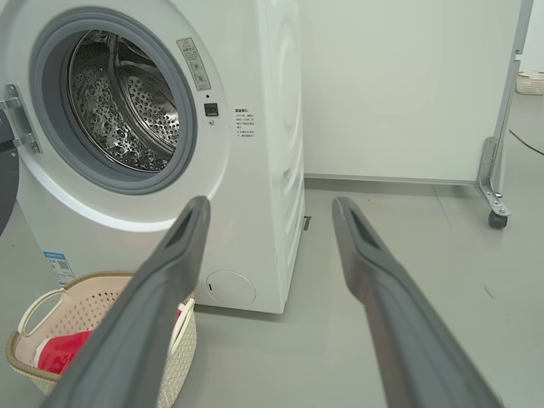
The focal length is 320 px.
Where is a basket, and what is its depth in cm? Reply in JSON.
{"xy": [89, 295], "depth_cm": 64.6}
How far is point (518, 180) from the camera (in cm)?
117.7
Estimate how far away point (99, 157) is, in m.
0.65
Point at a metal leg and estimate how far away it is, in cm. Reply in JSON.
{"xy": [498, 215], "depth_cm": 89.4}
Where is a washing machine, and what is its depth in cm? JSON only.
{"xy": [160, 95], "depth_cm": 88.5}
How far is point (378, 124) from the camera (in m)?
1.00
